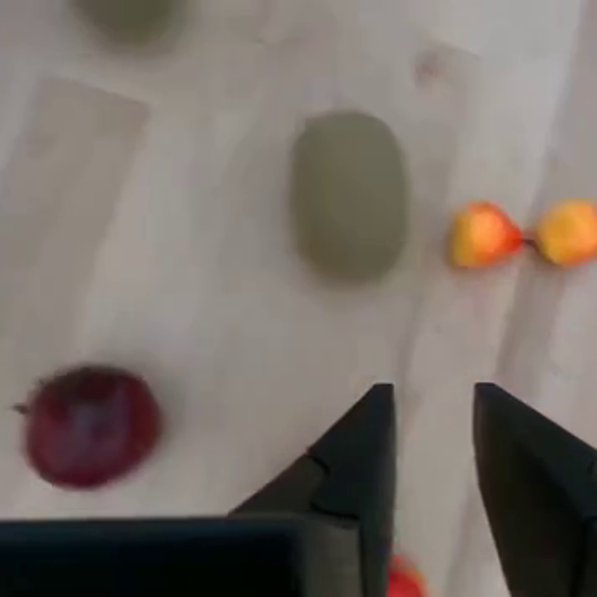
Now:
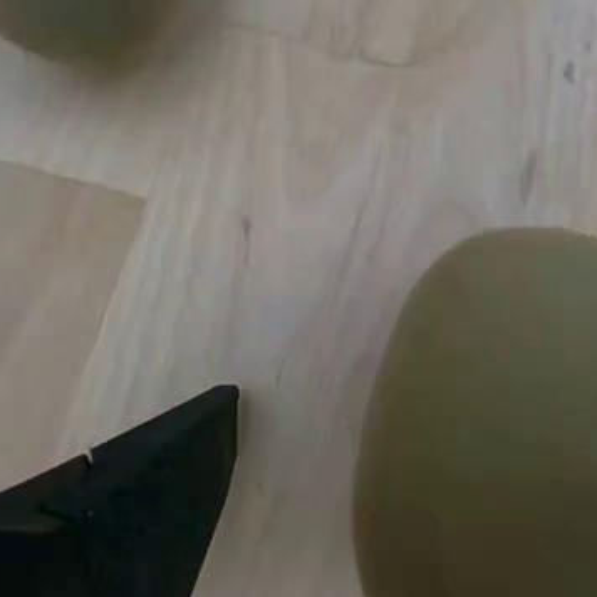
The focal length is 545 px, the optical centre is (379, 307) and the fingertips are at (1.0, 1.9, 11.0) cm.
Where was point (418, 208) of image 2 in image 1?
[281, 116]
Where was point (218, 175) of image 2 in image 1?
[184, 97]
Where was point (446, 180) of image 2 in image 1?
[295, 103]
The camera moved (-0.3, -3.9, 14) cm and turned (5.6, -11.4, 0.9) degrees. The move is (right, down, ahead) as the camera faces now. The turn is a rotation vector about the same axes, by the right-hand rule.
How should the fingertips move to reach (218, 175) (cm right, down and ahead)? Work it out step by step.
Match in image 1: (184, 97)
Lens distortion: small
Corrected for the turn = (184, 97) rotated by (-5.6, 11.4, -0.9) degrees = (301, 167)
Parallax in x = 301 - 218 = 83 px
Pixels from centre = 301 - 379 = -78 px
Depth = (focal length · move right - pixels from centre · move ahead) / parallax = (545 · (-0.3) - (-78) · 14) / 83 = (-163.5 - (-1092)) / 83 = 928.5 / 83 = 11.2 cm
Right of the camera = (x - centre x) · depth / focal length = (218 - 379) · 11.2 / 545 = -3.3 cm
Down from the camera = (y - centre y) · depth / focal length = (175 - 307) · 11.2 / 545 = -2.7 cm
Offset = (right, down, depth) - fingertips = (-3.3, -2.7, 11.2) - (1.0, 1.9, 11.0) = (-4.3, -4.6, 0.2) cm
Between the fingers? no
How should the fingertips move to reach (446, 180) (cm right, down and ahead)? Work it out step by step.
Match in image 1: (295, 103)
Lens distortion: too large to triangulate
Depth ≈ 11.9 cm
Right of the camera = (x - centre x) · depth / focal length = (446 - 379) · 11.9 / 545 = 1.5 cm
Down from the camera = (y - centre y) · depth / focal length = (180 - 307) · 11.9 / 545 = -2.8 cm
Offset = (right, down, depth) - fingertips = (1.5, -2.8, 11.9) - (1.0, 1.9, 11.0) = (0.5, -4.7, 0.9) cm
Between the fingers? no
